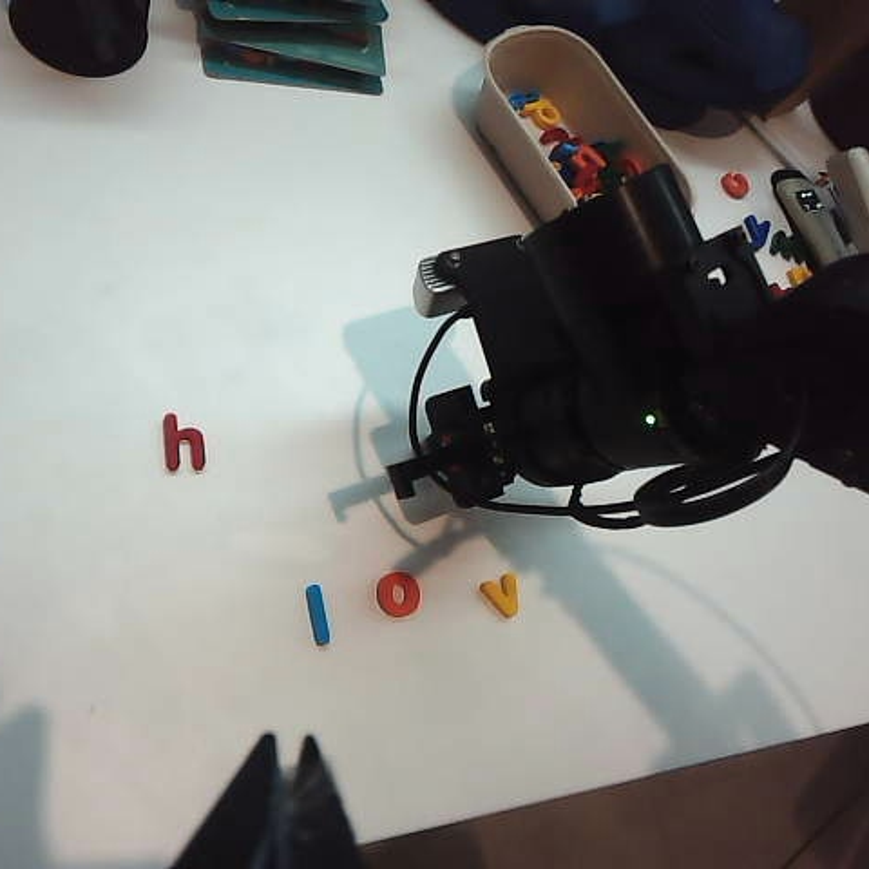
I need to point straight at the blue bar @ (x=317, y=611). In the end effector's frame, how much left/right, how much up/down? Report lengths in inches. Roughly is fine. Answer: left by 1; down by 8
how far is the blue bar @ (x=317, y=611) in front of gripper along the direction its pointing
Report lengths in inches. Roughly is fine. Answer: 11
